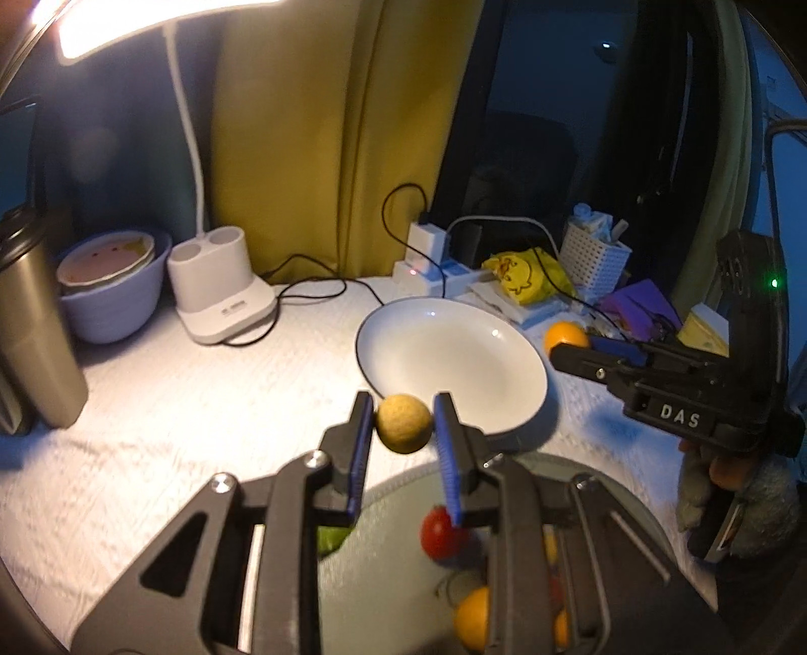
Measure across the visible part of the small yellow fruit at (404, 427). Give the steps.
Physical size ≈ 2.3 cm
Edge pixels: (404, 394), (404, 454)
Size in pixels = 454 - 394 = 60 px
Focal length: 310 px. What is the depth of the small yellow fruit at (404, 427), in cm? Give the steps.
Depth = focal length × physical size / size in pixels = 310 × 2.3 / 60 = 11.9 cm
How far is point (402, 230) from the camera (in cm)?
38.4
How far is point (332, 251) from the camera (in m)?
0.38
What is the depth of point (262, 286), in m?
0.32
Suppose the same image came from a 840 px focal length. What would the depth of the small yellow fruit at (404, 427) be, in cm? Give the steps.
Depth = focal length × physical size / size in pixels = 840 × 2.3 / 60 = 32.2 cm
